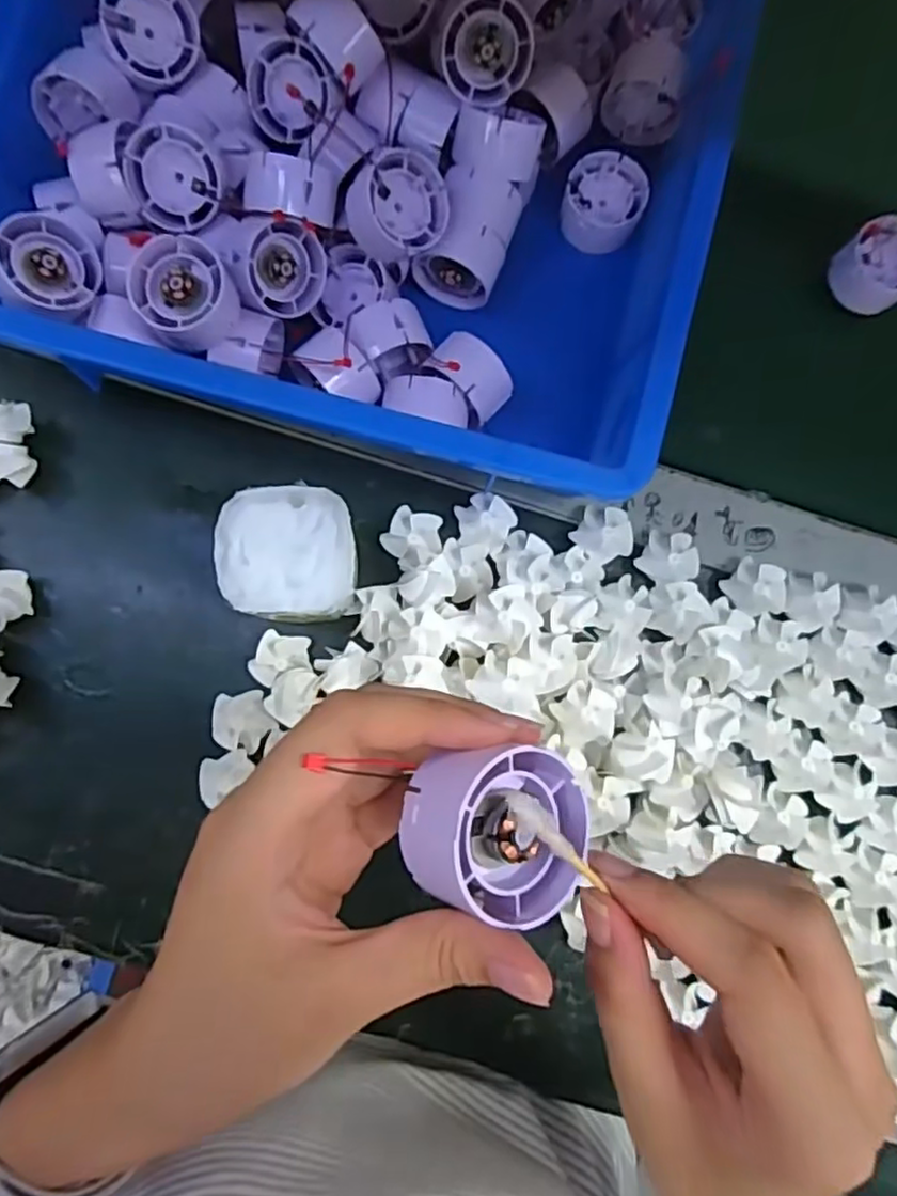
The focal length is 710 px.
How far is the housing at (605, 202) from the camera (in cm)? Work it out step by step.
Edges: (604, 149), (604, 255)
True span ≈ 6.1 cm
Span in pixels = 255 - 149 = 106 px
Depth = focal length × true span / span in pixels = 710 × 6.1 / 106 = 40.9 cm
